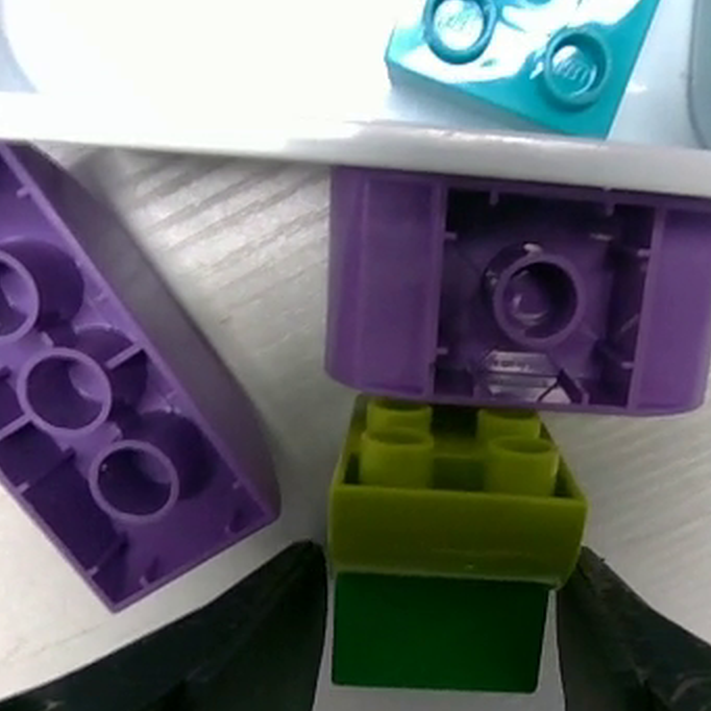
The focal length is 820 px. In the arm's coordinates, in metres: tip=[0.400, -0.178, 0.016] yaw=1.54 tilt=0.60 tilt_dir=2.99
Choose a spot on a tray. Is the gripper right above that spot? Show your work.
Tray: pixel (440, 161)
Spot straight below the gripper: (438, 562)
Gap right in the image ~ -0.001 m
Gap up in the image ~ 0.066 m
Image right, in the arm's axes = (cos(yaw), sin(yaw)) = (cos(1.54), sin(1.54)) = (0.031, 1.000)
Image up, in the arm's axes = (-sin(yaw), cos(yaw)) = (-1.000, 0.031)
Move = gap right * image right + gap up * image up = -0.001 * (0.031, 1.000) + 0.066 * (-1.000, 0.031) = (-0.066, 0.001) m
Target = tip + move = (0.400, -0.178) + (-0.066, 0.001) = (0.334, -0.177) m
Distance to move = sqrt((-0.066)**2 + 0.001**2) = 0.066 m
Lined up (within 0.02 m)? 0.066 >= 0.02, so no
